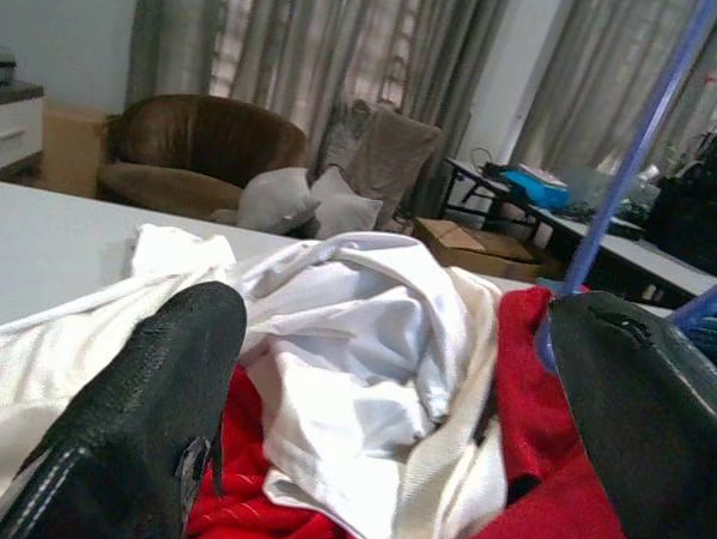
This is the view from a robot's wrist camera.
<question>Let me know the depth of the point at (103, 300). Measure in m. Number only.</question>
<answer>0.380</answer>
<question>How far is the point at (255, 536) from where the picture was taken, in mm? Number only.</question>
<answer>202</answer>
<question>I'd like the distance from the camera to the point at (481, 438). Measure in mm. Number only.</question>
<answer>246</answer>
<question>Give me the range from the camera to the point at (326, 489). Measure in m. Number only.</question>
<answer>0.213</answer>
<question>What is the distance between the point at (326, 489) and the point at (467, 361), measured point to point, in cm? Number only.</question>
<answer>10.7</answer>
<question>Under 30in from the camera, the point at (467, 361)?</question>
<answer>yes</answer>
